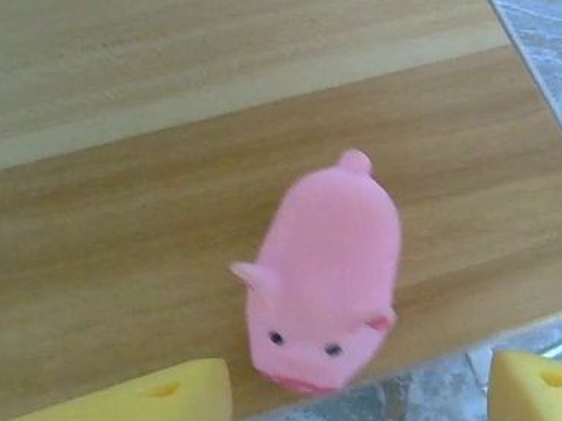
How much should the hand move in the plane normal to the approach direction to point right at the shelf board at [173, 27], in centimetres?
Shift 5.6 centimetres to the left and 3.3 centimetres up.

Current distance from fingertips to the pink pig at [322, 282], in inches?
Looks like 1.0 inches.

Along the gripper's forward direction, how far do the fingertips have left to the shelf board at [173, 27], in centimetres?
10.9 centimetres.

